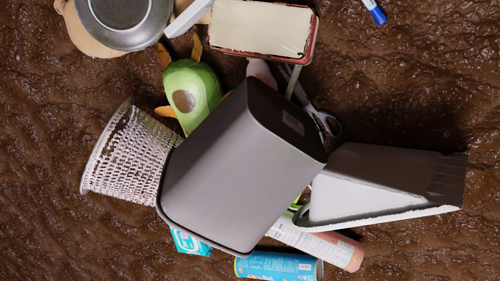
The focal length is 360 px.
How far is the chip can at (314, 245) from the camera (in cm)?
77.1
